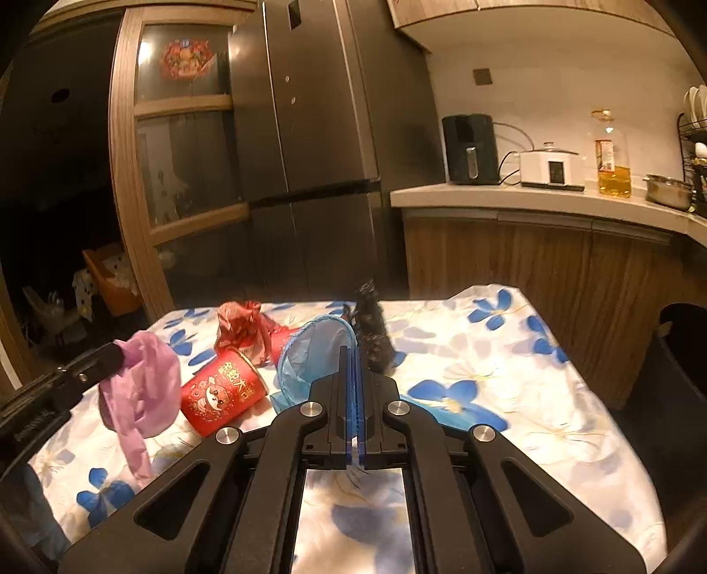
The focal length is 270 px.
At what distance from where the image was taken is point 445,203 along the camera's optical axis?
29.58 inches

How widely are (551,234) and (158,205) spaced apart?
1.433 m

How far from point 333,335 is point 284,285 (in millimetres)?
1141

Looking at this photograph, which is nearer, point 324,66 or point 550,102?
point 324,66

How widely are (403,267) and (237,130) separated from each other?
0.983 m

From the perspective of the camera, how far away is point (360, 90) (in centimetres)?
67.0

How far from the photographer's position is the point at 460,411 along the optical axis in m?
0.215

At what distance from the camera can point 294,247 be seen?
1076mm

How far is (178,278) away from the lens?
1053mm

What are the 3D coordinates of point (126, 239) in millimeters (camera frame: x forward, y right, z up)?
(812, -914, 198)

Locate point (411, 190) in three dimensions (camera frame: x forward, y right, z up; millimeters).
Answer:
(856, 199, 328)

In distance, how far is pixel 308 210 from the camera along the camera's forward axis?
3.095 feet

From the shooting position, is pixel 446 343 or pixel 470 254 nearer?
pixel 446 343

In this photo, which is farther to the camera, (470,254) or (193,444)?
(470,254)

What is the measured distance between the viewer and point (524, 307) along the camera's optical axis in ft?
1.166

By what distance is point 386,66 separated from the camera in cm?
74.0

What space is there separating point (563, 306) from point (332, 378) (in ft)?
2.694
